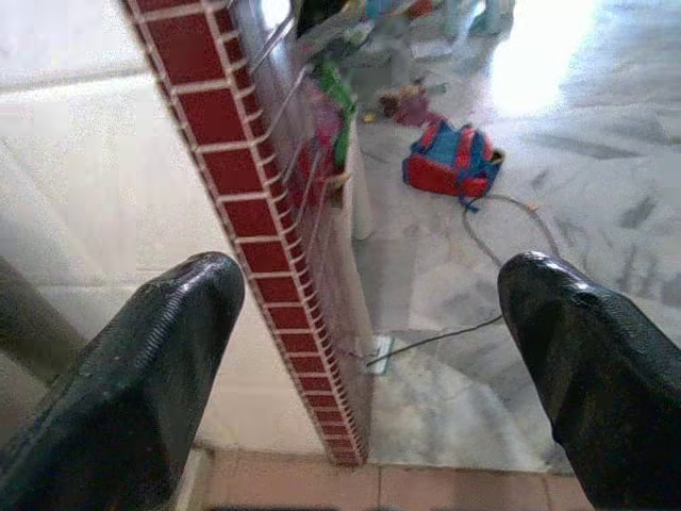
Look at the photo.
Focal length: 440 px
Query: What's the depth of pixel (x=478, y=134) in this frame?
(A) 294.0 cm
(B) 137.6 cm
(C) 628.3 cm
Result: B
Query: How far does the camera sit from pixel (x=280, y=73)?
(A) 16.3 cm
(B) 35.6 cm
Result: B
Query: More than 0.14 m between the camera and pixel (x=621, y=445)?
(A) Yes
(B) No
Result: B
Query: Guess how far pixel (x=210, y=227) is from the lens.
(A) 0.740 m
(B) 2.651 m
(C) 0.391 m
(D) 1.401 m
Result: C
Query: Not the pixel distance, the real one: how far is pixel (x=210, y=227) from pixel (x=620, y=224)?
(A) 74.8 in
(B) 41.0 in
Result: B
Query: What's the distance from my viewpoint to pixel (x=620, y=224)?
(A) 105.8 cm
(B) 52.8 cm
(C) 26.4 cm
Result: A
